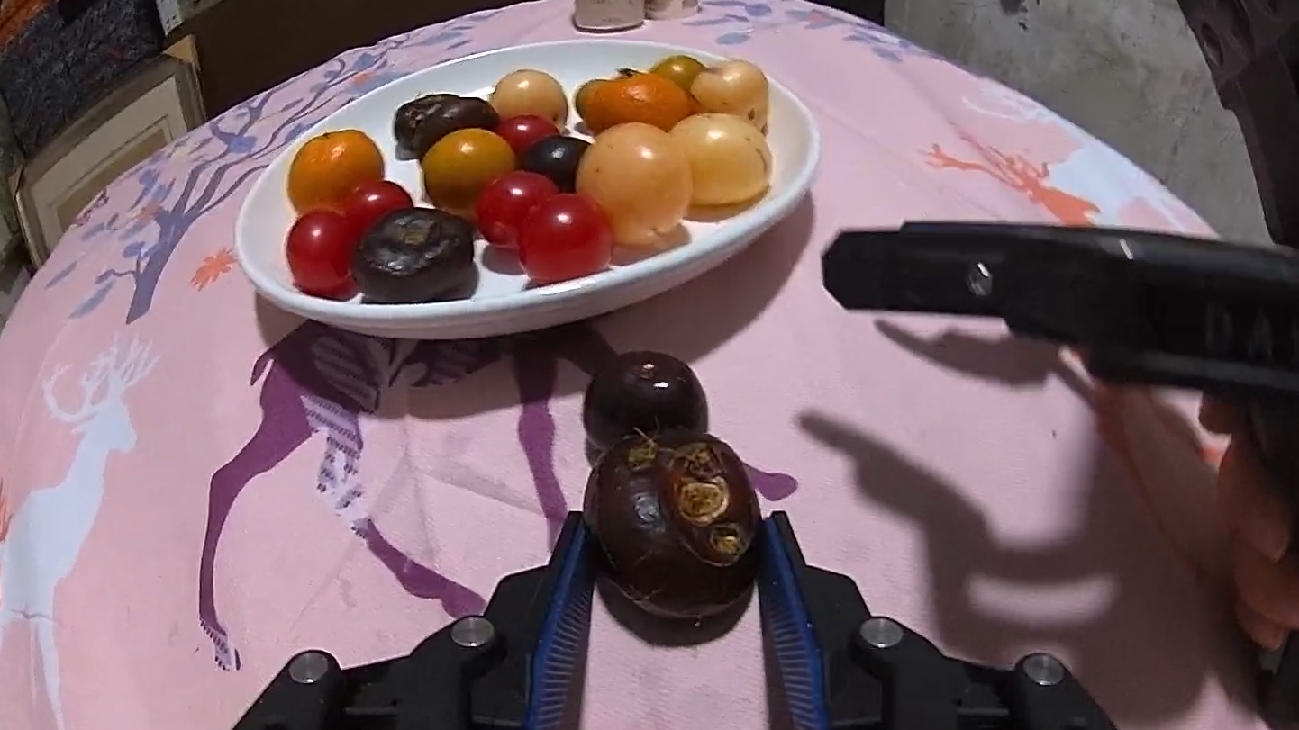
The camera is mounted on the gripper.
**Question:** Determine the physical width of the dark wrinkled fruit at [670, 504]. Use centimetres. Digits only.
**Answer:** 3.5

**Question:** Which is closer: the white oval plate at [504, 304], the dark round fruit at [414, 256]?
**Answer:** white oval plate

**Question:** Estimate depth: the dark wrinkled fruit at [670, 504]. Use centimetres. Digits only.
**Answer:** 10.7

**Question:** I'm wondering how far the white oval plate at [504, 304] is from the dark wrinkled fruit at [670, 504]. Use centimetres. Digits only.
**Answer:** 6.5

